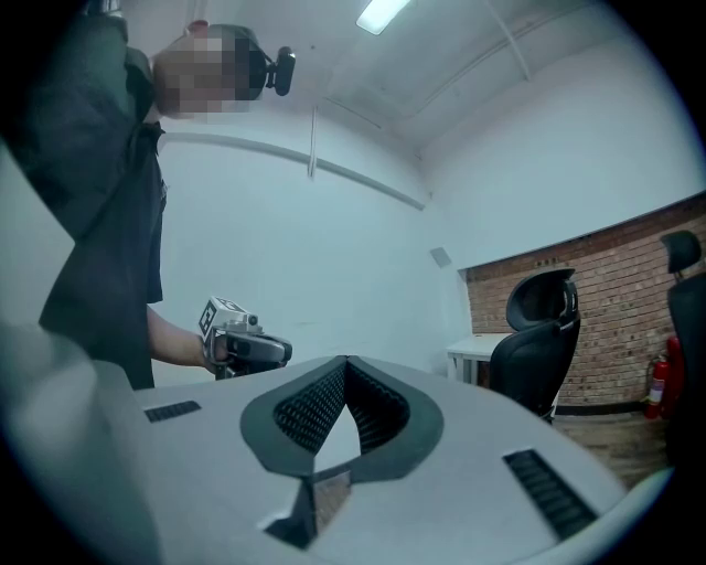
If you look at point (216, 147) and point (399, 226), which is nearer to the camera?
point (216, 147)

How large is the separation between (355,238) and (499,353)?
99.6 centimetres

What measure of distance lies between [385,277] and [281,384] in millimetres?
1183

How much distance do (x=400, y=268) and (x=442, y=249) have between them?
0.55 m

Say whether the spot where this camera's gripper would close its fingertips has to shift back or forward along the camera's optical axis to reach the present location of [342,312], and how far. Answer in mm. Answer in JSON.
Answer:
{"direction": "forward", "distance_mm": 885}

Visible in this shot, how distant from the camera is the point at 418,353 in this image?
49.87 inches

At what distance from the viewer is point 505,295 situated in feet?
3.96

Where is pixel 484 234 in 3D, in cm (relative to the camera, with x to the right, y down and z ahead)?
(125.3, -40.9, 129.7)

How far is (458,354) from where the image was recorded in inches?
41.23

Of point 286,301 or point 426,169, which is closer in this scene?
point 286,301

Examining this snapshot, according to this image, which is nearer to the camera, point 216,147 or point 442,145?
point 216,147

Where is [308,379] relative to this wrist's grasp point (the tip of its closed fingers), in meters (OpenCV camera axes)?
(-0.016, 0.000, -0.028)

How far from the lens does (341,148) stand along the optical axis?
3.898 ft

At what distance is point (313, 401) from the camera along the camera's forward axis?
0.07 meters

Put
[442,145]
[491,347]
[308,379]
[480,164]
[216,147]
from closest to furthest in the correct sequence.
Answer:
[308,379] → [216,147] → [491,347] → [480,164] → [442,145]

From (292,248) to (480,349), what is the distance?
1.41 metres

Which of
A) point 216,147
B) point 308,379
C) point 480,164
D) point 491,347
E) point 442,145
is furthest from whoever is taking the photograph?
point 442,145

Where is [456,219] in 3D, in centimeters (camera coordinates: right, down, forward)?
(109.6, -61.8, 152.7)

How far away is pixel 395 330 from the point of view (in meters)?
1.18

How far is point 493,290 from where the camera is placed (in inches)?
51.58

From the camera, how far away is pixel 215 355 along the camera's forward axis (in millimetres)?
221

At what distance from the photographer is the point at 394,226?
137.1 centimetres

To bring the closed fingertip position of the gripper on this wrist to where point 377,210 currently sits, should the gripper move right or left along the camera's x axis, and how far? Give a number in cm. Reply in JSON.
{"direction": "right", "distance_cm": 22.5}

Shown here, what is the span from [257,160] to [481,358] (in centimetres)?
194.2

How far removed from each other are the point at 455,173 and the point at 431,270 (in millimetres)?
1143

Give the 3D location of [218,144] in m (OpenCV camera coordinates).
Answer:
(-0.831, -0.845, 0.711)

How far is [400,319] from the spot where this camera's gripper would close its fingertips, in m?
1.21
